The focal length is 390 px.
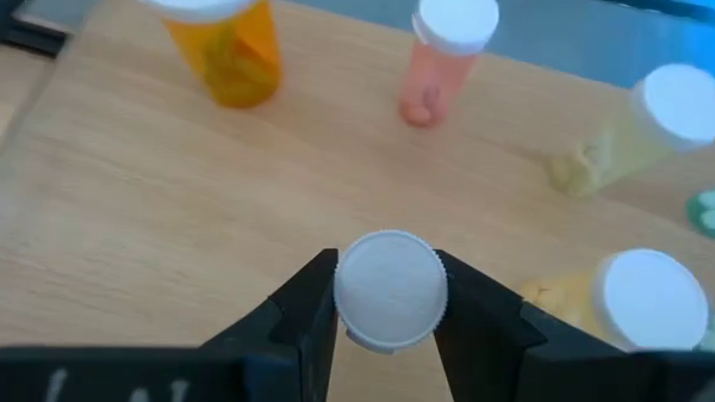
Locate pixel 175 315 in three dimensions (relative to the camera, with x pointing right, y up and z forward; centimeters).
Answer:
(-7.1, -4.5, 14.9)

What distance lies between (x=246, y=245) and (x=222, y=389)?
0.128m

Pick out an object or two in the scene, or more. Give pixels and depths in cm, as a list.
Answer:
- white-capped bottle (391,289): 8.9 cm
- orange bottle (217,43): 13.9 cm

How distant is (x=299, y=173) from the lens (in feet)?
0.554

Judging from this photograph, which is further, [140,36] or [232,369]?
[140,36]

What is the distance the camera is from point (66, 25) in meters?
0.185

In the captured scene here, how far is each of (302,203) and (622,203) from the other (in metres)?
0.141

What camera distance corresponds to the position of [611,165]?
14.7cm

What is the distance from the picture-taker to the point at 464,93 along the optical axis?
185mm

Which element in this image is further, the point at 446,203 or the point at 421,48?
the point at 446,203

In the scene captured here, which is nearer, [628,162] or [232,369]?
[232,369]

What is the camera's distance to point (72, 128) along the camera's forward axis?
17.2cm

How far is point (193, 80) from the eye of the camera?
0.593ft

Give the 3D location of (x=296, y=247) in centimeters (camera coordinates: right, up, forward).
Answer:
(-2.5, -1.9, 15.9)

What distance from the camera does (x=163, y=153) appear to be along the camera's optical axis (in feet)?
0.557

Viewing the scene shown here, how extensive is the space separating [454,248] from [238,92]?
0.377 feet

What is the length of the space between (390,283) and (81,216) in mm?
143

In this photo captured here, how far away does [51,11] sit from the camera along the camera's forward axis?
180 millimetres
